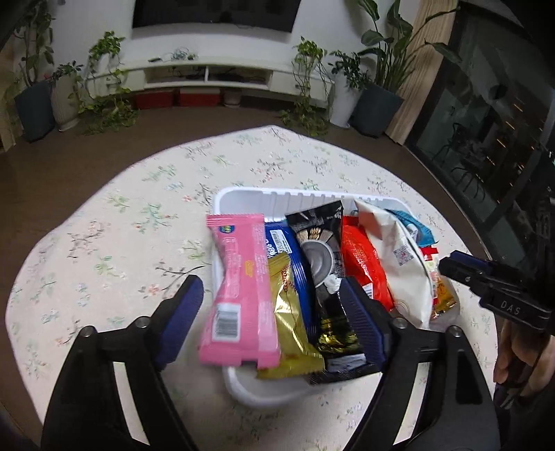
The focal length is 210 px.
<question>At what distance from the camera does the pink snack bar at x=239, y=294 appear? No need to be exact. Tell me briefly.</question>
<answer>14 centimetres from the camera.</answer>
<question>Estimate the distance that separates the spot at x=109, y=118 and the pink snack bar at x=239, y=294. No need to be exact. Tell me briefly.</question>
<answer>Just about 178 centimetres.</answer>
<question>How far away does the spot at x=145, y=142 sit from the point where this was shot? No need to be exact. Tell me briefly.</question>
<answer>About 111 centimetres.</answer>
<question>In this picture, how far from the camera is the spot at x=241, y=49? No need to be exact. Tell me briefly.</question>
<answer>Close to 133 centimetres.</answer>
